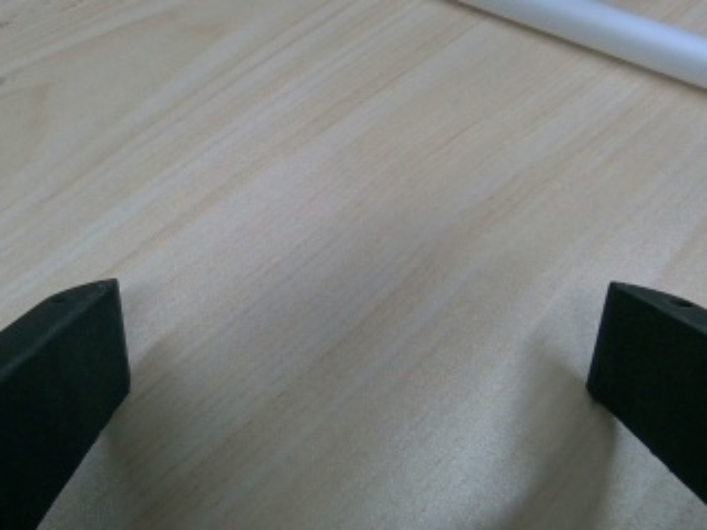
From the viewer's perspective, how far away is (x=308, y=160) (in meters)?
0.123

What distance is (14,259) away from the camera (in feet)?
0.341

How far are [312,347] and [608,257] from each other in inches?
2.84

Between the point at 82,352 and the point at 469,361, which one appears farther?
the point at 469,361

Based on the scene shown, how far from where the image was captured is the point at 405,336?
0.104 m

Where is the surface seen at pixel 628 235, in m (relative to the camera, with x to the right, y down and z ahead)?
(0.065, -0.007, 0.120)

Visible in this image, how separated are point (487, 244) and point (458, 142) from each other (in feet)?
0.101

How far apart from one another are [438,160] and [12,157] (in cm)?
11.0

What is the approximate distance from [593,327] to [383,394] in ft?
0.159

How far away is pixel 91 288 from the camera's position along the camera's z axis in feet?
0.249

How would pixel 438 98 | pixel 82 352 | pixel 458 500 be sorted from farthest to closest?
pixel 438 98
pixel 458 500
pixel 82 352

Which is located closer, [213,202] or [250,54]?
[213,202]

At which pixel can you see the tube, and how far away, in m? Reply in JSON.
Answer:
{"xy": [646, 49], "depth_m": 0.141}

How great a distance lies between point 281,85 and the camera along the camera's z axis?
13.4 centimetres

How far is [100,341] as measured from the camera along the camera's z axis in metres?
0.073

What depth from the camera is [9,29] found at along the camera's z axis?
137 millimetres

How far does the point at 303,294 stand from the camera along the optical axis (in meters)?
0.106

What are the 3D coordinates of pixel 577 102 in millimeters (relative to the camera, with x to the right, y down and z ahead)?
(62, -45, 139)
